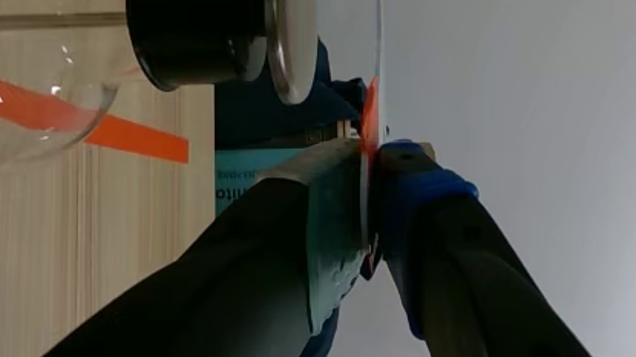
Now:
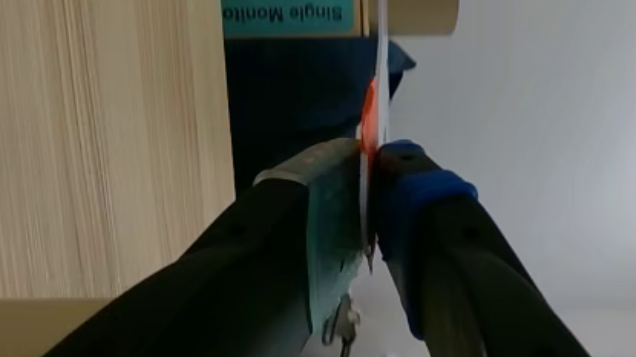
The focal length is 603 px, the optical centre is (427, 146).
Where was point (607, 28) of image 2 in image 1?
[581, 194]
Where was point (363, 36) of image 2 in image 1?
hidden
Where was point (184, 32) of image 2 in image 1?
[179, 215]
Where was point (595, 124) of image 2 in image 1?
[578, 288]
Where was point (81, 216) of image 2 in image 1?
out of view
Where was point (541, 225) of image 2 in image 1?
out of view
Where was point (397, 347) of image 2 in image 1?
out of view
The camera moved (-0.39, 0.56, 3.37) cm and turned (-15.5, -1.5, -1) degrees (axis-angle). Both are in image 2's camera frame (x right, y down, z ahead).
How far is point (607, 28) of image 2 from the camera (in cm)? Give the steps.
Same point in image 1: (581, 194)
Lens distortion: small
Without the rotation = (581, 194) rotated by (15.5, 1.5, 1) degrees = (601, 32)
Shift in x = 601 - 607 = -6 px, too small to triangulate
Depth ≈ 133.7 cm
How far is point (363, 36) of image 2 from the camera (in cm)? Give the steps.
Same point in image 1: hidden, so can't triangulate
Depth ≈ 57.7 cm
